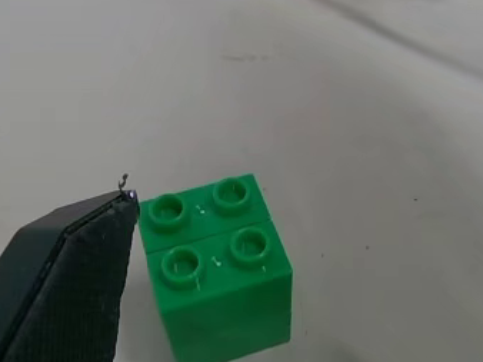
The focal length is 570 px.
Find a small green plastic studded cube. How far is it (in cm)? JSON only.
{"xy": [216, 269], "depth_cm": 13.1}
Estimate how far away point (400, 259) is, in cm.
17.4
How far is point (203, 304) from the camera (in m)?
0.13
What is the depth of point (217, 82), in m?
0.23
